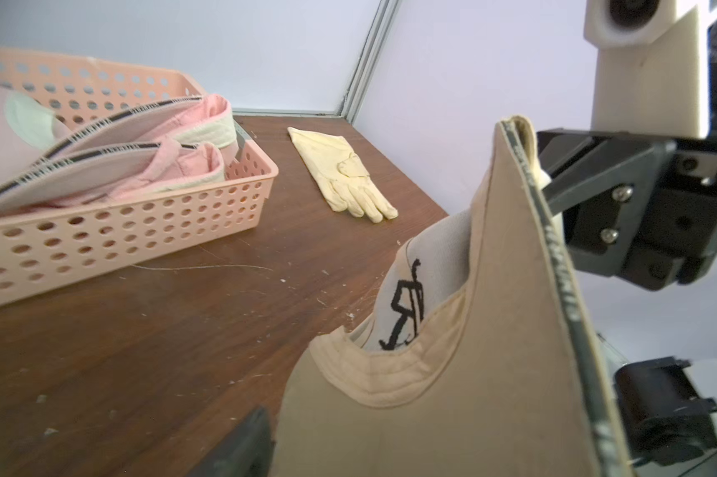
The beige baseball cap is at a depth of 49 mm.
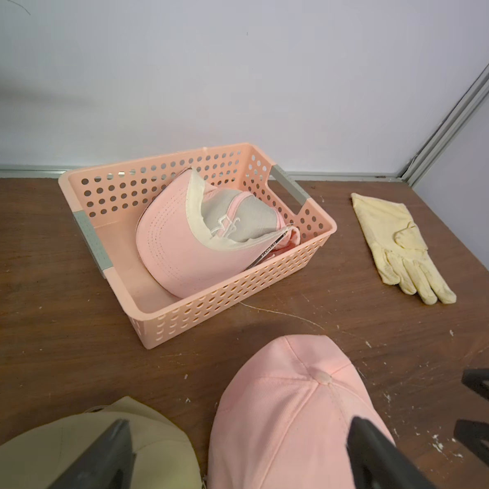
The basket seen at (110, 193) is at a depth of 370 mm.
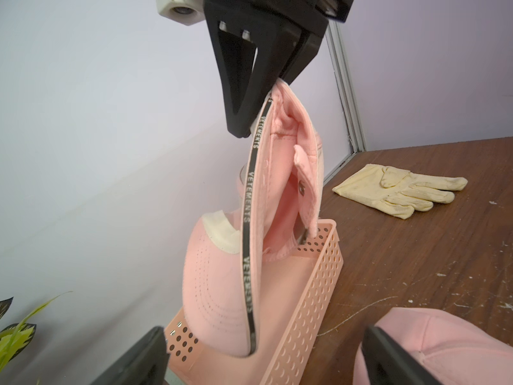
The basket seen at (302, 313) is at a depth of 269 mm.
